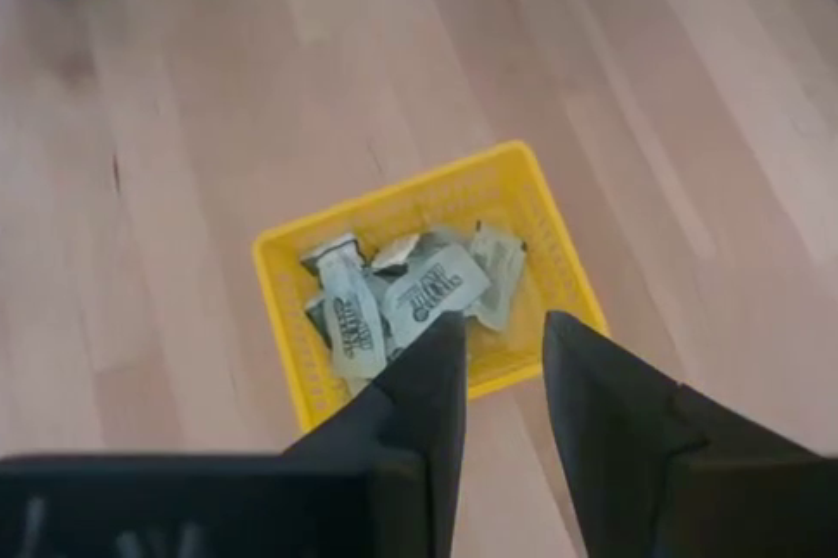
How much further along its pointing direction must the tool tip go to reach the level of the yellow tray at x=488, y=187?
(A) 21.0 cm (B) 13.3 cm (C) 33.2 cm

(A) 21.0 cm

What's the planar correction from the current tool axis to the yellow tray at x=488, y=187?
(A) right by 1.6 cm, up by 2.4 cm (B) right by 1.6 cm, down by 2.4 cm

(B) right by 1.6 cm, down by 2.4 cm

